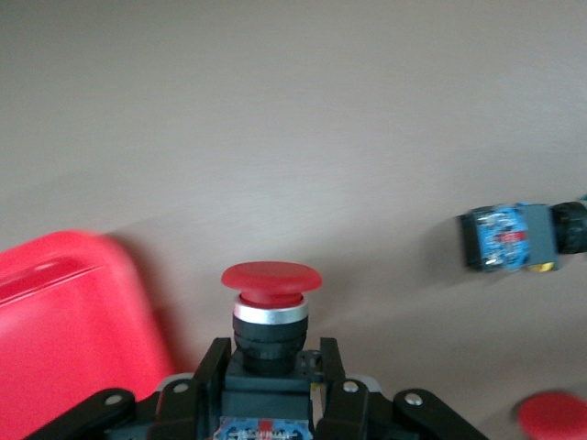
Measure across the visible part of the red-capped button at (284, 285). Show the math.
Actual size ~ 3.9 cm
Edge pixels: (225, 285), (320, 285)
Size in the image = 320 - 225 = 95 px
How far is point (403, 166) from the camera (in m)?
0.219
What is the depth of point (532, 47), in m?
0.219
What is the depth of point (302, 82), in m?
0.223
